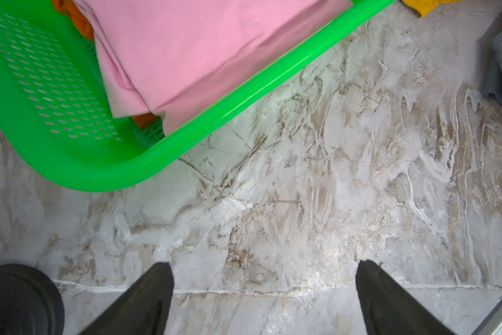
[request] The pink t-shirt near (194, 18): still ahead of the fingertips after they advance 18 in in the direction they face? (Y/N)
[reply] N
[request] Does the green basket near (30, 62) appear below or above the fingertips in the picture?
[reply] above
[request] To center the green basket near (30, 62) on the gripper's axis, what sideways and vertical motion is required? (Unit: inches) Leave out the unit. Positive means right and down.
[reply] -8, -3
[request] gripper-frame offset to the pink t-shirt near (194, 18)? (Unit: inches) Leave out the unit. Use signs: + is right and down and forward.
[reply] -3, -4, 8
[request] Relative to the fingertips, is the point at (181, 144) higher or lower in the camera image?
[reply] higher
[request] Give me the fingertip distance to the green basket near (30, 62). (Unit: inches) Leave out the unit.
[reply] 10
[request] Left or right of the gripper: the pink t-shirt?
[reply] left
